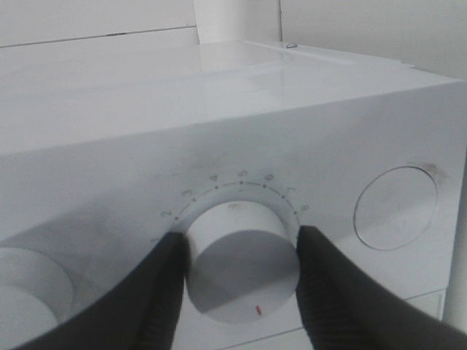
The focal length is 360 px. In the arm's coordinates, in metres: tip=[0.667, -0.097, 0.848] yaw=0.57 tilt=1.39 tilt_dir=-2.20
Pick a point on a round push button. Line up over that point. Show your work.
Round push button: at (394, 208)
Where the gripper would land: (248, 284)
Offset right in the picture ≈ -0.018 m (as if seen from straight overhead; perspective puts the point's pixel right of the landing spot)
Offset up in the picture ≈ 0.002 m
Picture right, in the arm's axes = (cos(yaw), sin(yaw)) = (cos(0.57), sin(0.57)) = (0.842, 0.540)
Picture up, in the arm's axes = (-sin(yaw), cos(yaw)) = (-0.540, 0.842)
Move = offset right × picture right + offset up × picture up = -0.018 × (0.842, 0.540) + 0.002 × (-0.540, 0.842) = (-0.016, -0.008) m
Goal = tip + move = (0.667, -0.097) + (-0.016, -0.008) = (0.651, -0.105) m
Distance to move = √((-0.016)² + (-0.008)²) = 0.018 m
Lined up before moving (within 0.02 m)? 0.018 < 0.02, so yes
